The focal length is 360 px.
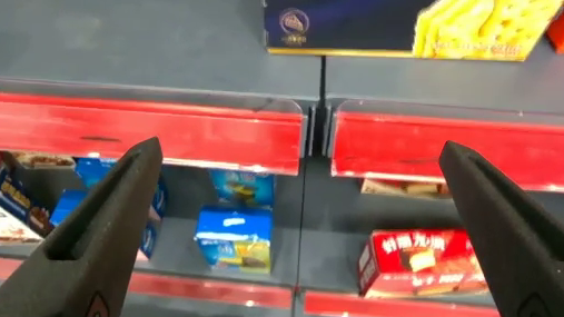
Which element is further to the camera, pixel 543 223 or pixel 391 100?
pixel 391 100

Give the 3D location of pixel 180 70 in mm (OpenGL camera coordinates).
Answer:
(-64, 56, -229)

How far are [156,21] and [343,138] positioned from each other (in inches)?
6.12

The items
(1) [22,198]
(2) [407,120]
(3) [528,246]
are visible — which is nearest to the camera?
(3) [528,246]

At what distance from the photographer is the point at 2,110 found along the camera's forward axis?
223mm

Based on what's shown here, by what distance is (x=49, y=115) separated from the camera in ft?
0.733

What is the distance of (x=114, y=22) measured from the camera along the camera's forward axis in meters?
0.255

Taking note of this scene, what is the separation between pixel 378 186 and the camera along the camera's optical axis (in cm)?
60.9

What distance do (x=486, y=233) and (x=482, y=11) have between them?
15.6cm

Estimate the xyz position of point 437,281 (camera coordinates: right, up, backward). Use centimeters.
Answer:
(20.4, -16.3, -47.9)

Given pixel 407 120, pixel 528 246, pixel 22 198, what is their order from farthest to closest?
1. pixel 22 198
2. pixel 407 120
3. pixel 528 246

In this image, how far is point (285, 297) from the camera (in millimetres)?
560

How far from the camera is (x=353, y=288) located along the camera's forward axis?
0.548 metres

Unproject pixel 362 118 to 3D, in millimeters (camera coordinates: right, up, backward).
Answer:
(45, 23, -209)

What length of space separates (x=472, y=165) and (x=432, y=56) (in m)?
0.142

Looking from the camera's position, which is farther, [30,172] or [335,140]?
[30,172]

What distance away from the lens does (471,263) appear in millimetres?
461

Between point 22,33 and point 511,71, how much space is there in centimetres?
32.4

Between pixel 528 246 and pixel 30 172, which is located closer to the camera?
pixel 528 246

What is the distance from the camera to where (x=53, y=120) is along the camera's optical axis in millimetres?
226

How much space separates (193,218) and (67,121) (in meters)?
0.396

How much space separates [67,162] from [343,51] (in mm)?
582

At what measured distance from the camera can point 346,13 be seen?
8.26 inches
